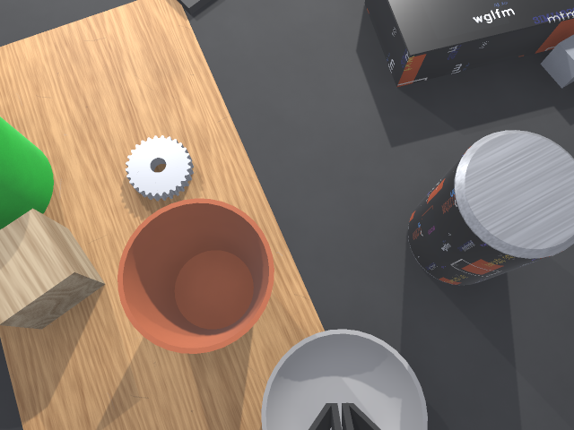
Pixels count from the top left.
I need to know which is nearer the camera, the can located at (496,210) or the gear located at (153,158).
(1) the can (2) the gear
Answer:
(1) the can
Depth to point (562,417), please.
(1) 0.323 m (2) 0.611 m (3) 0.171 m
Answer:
(1) 0.323 m
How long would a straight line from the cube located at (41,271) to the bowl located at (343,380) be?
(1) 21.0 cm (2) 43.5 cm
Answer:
(1) 21.0 cm
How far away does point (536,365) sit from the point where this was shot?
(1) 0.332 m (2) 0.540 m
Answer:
(1) 0.332 m
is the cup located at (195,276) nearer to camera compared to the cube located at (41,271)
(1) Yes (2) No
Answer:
(2) No
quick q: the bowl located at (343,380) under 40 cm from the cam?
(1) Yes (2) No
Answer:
(1) Yes
